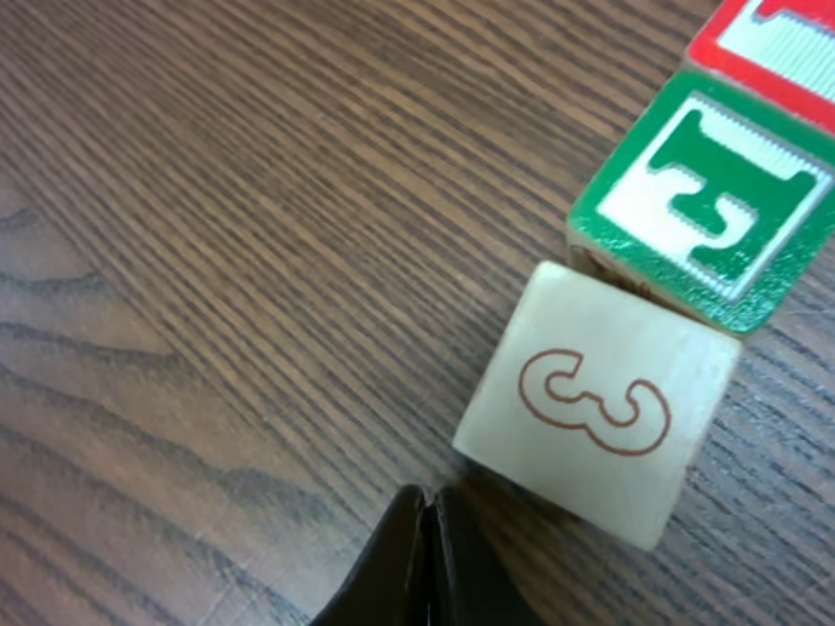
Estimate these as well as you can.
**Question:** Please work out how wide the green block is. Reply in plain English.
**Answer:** Just about 30mm.

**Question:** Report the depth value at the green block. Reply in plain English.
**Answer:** The depth is 78mm.

